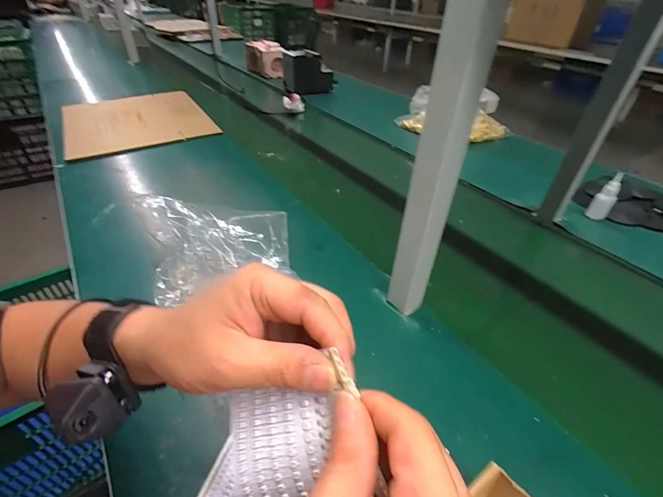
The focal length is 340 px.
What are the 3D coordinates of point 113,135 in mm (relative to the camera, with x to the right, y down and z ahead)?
(-739, -383, 1154)

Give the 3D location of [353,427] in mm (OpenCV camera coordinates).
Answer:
(10, 81, 154)

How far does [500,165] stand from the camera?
988 millimetres

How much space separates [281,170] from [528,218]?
630 mm

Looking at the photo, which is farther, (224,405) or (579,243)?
(579,243)

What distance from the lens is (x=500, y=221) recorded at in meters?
0.769

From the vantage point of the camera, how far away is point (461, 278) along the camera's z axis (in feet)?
1.901

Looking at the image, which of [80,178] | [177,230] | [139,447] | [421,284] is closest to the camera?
[139,447]

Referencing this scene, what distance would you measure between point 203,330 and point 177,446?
0.923 ft

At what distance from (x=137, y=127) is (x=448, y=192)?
43.40 inches

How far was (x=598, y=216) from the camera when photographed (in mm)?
725

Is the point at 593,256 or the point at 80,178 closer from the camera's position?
the point at 593,256

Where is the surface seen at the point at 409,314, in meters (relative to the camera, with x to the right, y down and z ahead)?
(0.120, 0.101, 0.519)

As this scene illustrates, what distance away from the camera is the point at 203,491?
34.2cm

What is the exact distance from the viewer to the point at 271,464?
0.610ft

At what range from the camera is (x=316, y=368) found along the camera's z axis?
17.1cm

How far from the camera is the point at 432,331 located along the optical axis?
1.636 feet

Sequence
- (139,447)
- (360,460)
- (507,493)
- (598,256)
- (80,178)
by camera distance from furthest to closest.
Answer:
(80,178) → (598,256) → (139,447) → (507,493) → (360,460)

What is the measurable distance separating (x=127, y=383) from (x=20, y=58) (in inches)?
96.29

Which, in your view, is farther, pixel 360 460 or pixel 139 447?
pixel 139 447

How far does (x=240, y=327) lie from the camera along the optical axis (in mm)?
185

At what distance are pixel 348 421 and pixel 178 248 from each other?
1.601 feet

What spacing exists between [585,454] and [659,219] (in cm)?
62.6
